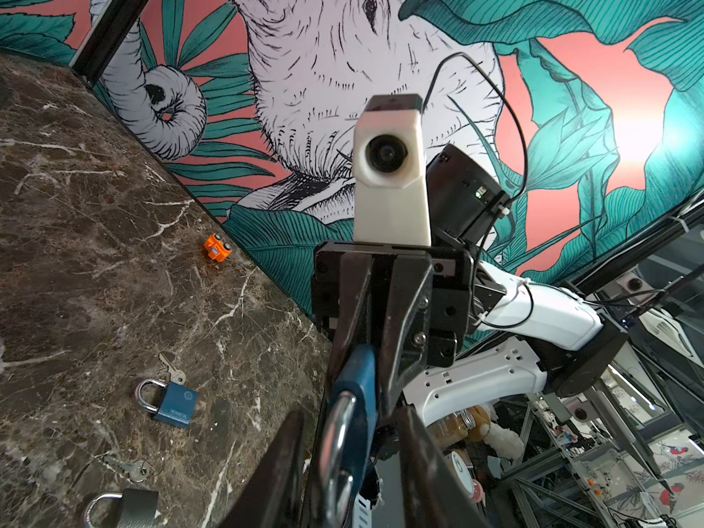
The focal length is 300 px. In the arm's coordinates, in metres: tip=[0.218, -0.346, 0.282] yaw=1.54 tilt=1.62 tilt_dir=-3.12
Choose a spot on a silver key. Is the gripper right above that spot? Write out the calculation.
Silver key: at (138, 470)
Going straight down, the gripper lands at: (346, 426)
Error right in the picture ≈ 0.004 m
Error up in the picture ≈ 0.114 m (as if seen from straight overhead; perspective puts the point's pixel below the landing spot)
Picture right, in the arm's axes = (cos(yaw), sin(yaw)) = (cos(1.54), sin(1.54)) = (0.031, 1.000)
Picture up, in the arm's axes = (-sin(yaw), cos(yaw)) = (-1.000, 0.031)
Move = error right · picture right + error up · picture up = 0.004 · (0.031, 1.000) + 0.114 · (-1.000, 0.031) = (-0.114, 0.008) m
Target = tip + move = (0.218, -0.346) + (-0.114, 0.008) = (0.104, -0.338) m
Length of the move = √((-0.114)² + 0.008²) = 0.114 m
Lined up (within 0.02 m)? 0.114 ≥ 0.02, so no
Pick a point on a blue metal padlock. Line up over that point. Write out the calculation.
Blue metal padlock: at (177, 408)
Going straight down, the gripper lands at: (346, 426)
Error right in the picture ≈ 0.003 m
Error up in the picture ≈ 0.168 m
Picture right, in the arm's axes = (cos(yaw), sin(yaw)) = (cos(1.54), sin(1.54)) = (0.031, 1.000)
Picture up, in the arm's axes = (-sin(yaw), cos(yaw)) = (-1.000, 0.031)
Move = error right · picture right + error up · picture up = 0.003 · (0.031, 1.000) + 0.168 · (-1.000, 0.031) = (-0.168, 0.008) m
Target = tip + move = (0.218, -0.346) + (-0.168, 0.008) = (0.050, -0.338) m
Length of the move = √((-0.168)² + 0.008²) = 0.168 m
Lined up already (within 0.02 m)? 0.168 ≥ 0.02, so no
